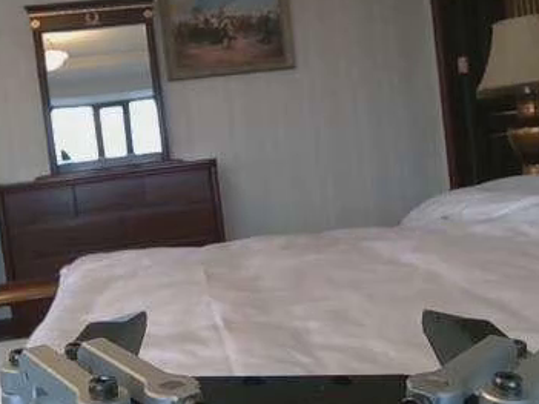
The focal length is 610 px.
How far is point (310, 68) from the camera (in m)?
3.82
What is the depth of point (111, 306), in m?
1.08
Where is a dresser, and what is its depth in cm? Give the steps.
Location: (163, 203)
Opposite edges: (1, 235), (218, 200)
Apparent span = √((218 − 1)² + (235 − 200)²) = 220 px
True span ≈ 111.8 cm
Depth = focal length × true span ÷ apparent span = 610 × 111.8 ÷ 220 = 310.0 cm
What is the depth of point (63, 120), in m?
3.54
